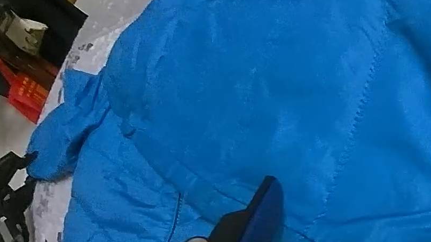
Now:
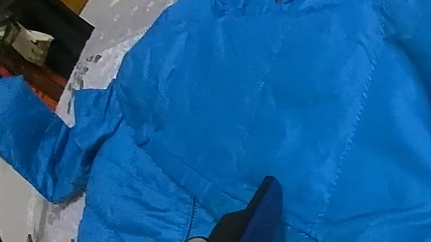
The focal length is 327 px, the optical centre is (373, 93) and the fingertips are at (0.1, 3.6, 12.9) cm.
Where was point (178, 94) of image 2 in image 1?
[167, 83]
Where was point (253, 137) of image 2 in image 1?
[247, 130]
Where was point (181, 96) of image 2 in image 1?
[170, 84]
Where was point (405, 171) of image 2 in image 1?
[412, 170]
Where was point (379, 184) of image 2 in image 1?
[385, 183]
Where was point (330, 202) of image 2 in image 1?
[330, 201]
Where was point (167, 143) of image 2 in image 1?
[155, 134]
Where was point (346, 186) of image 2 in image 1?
[350, 185]
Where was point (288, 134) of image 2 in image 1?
[284, 127]
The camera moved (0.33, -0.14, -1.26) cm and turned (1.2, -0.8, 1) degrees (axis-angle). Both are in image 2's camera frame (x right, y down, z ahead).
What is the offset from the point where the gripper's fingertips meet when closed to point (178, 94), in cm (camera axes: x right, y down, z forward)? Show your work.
In image 1: (167, 83)
Lens distortion: too large to triangulate
Estimated depth ~ 23.9 cm
Right of the camera ~ -16.3 cm
Down from the camera ~ 0.1 cm
From the fingertips = (right, down, depth) - fingertips = (-16.3, 0.1, 23.9) - (0.1, 3.6, 12.9) = (-16.4, -3.5, 11.0) cm
Would closing now pinch that exact spot? no
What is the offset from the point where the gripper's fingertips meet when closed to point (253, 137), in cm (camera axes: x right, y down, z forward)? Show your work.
In image 1: (247, 130)
Lens distortion: small
Corrected for the turn = (247, 130) rotated by (-1.2, 0.8, -1) degrees = (253, 139)
Disparity in y = 139 - 137 = 2 px, too small to triangulate
Estimated depth ~ 18.3 cm
Right of the camera ~ -7.1 cm
Down from the camera ~ 2.6 cm
From the fingertips = (right, down, depth) - fingertips = (-7.1, 2.6, 18.3) - (0.1, 3.6, 12.9) = (-7.2, -1.0, 5.4) cm
Would closing now pinch that exact spot? no
